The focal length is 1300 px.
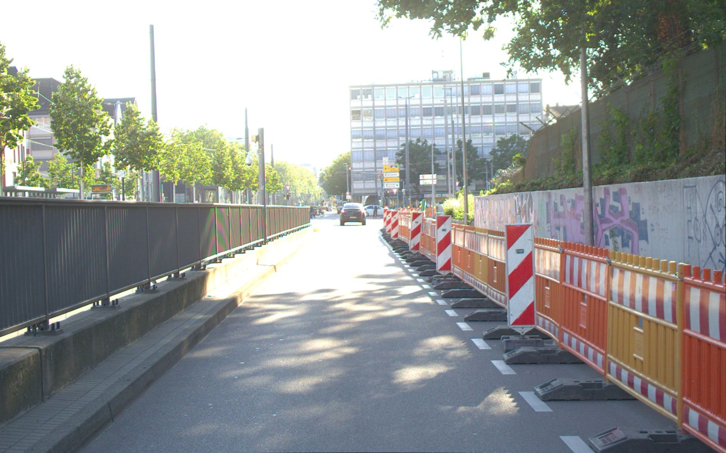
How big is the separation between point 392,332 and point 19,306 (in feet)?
23.1

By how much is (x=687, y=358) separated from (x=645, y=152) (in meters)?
20.3

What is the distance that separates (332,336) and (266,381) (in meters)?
3.68

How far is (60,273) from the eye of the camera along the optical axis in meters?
9.96

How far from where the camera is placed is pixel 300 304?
19493 millimetres

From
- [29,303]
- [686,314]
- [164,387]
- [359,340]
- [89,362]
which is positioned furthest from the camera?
[359,340]

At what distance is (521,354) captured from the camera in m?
12.4

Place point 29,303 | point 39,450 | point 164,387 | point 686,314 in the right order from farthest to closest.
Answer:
point 164,387 → point 29,303 → point 686,314 → point 39,450

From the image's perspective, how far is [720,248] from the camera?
1660cm

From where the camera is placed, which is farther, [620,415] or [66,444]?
[620,415]

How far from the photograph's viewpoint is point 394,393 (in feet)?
33.8

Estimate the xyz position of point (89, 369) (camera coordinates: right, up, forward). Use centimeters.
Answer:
(-208, -112, 995)

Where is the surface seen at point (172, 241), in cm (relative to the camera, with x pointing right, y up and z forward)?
(-229, -24, 1585)

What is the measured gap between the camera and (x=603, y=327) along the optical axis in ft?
34.3

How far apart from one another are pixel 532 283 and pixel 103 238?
4.30m

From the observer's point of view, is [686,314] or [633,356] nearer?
[686,314]

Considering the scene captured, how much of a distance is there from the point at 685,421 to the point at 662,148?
19.7 m

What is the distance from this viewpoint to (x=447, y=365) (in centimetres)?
1225

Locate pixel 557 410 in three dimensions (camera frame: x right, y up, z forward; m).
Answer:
(1.43, -1.37, 9.44)

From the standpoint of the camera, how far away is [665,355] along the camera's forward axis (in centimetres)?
832

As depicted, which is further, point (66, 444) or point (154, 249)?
point (154, 249)

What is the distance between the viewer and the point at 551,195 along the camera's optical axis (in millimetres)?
31627

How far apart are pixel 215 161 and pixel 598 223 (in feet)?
167
